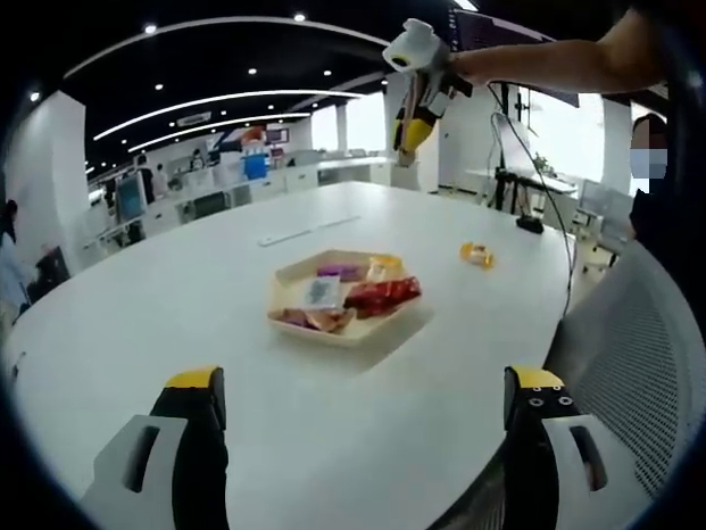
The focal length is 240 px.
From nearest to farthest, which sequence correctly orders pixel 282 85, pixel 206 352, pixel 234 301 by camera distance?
pixel 206 352 < pixel 234 301 < pixel 282 85

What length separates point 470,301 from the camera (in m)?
0.322

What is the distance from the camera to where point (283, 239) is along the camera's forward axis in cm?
58.5

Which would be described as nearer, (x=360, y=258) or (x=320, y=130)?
(x=360, y=258)

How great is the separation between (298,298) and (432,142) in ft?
15.796

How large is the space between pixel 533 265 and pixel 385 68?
5.200 m

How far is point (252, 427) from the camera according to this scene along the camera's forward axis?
0.567ft

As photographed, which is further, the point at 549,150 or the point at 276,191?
the point at 549,150

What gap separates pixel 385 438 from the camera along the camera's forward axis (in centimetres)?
16.4

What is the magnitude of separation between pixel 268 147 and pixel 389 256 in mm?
5318

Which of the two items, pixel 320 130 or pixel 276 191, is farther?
pixel 320 130

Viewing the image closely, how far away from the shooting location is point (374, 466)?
140 millimetres

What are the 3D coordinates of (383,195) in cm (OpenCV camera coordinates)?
(13.1, -30.2, 100.2)

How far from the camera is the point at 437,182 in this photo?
457.6 cm

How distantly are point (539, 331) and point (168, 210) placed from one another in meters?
2.560

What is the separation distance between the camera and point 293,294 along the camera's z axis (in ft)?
1.175

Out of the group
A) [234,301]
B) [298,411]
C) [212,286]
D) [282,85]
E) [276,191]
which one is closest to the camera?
[298,411]

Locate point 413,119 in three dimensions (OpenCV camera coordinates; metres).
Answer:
(0.079, -0.196, 0.275)

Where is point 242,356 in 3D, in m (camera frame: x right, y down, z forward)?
(-0.134, 0.110, 0.254)

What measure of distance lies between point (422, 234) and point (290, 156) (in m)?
3.910

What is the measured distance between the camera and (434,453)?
0.473ft

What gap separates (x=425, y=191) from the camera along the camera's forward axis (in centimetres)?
443.1

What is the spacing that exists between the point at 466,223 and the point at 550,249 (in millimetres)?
260
